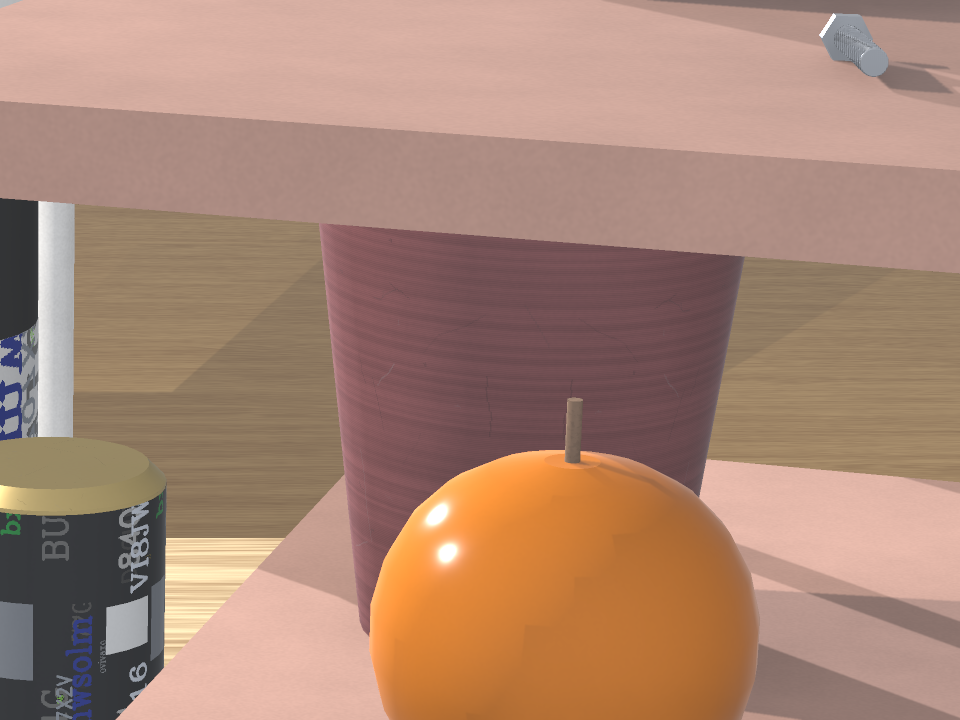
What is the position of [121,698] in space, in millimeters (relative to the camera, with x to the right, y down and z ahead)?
(-83, 78, 738)

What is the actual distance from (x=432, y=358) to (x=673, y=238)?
195mm

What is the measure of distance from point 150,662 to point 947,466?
3.02m

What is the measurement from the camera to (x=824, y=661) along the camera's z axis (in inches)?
23.50

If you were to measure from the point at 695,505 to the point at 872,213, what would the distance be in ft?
0.48

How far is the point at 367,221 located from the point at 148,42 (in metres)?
0.07

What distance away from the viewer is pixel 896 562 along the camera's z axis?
659 millimetres

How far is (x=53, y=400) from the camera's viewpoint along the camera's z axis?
96.4 centimetres

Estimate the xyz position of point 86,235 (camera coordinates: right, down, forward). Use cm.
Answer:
(-58.9, -18.6, 478.2)

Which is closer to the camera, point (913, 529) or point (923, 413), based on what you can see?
point (913, 529)

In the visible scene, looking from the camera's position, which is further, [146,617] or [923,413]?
[923,413]

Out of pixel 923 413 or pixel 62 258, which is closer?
pixel 62 258

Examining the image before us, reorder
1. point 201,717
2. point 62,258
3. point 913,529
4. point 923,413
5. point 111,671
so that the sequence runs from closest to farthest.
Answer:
1. point 201,717
2. point 913,529
3. point 111,671
4. point 62,258
5. point 923,413

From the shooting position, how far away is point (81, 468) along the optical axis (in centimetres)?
74.0

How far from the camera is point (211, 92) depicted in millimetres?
399

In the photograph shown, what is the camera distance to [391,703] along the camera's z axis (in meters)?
0.51

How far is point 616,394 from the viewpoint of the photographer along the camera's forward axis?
1.857ft

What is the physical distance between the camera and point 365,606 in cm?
59.9

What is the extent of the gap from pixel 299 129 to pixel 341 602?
0.826 ft

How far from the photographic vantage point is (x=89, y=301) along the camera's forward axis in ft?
14.29

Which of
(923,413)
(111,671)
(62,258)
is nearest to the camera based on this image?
(111,671)

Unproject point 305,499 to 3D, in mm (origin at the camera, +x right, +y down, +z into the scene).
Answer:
(-189, 151, 3469)

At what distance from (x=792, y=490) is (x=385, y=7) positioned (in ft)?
0.84
